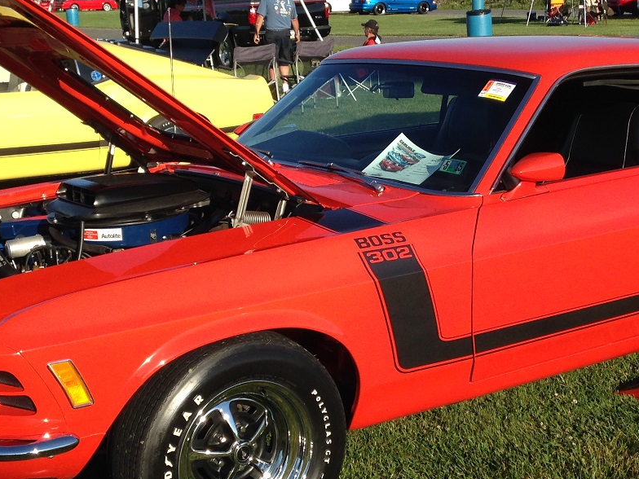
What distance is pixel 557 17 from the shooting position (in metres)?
32.6

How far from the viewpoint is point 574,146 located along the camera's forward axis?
4.19m

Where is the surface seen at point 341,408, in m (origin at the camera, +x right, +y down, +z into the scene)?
(0.07, 0.53, 3.17)

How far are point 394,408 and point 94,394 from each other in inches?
41.8

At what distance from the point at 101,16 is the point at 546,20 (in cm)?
2752

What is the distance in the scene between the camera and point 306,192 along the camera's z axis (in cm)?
360

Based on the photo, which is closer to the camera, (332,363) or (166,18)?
(332,363)

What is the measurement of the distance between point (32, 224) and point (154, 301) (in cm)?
131

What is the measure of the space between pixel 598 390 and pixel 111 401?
2283 mm

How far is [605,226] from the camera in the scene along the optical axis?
3.62 meters

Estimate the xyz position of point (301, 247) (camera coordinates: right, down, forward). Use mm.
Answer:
(-56, 25, 3164)

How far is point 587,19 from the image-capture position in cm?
3218

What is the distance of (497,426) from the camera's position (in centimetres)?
396

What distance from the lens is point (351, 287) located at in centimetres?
315

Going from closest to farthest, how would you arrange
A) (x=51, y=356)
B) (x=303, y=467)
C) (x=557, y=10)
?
1. (x=51, y=356)
2. (x=303, y=467)
3. (x=557, y=10)

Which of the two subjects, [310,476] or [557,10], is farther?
[557,10]

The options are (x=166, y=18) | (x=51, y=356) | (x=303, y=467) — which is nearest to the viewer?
(x=51, y=356)

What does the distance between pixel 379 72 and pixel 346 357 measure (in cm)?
145

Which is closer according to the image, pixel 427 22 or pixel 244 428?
pixel 244 428

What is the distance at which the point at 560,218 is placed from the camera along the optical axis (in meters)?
3.55

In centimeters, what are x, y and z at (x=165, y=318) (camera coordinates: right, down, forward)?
(-43, 22, 285)

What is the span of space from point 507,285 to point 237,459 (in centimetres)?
108

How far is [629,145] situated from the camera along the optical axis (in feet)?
13.4
